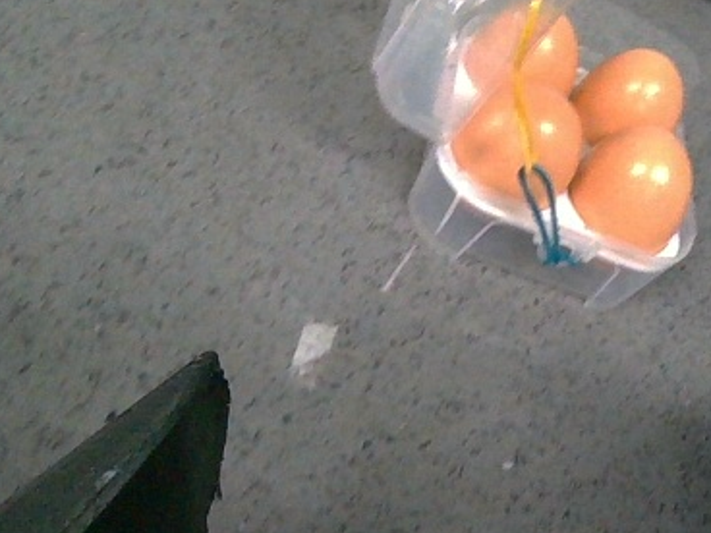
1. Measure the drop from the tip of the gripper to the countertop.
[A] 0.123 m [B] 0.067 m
[A] 0.123 m
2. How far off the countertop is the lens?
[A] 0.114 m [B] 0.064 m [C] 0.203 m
[C] 0.203 m
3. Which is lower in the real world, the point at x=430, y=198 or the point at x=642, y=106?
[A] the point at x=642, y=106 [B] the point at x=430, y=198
[B] the point at x=430, y=198
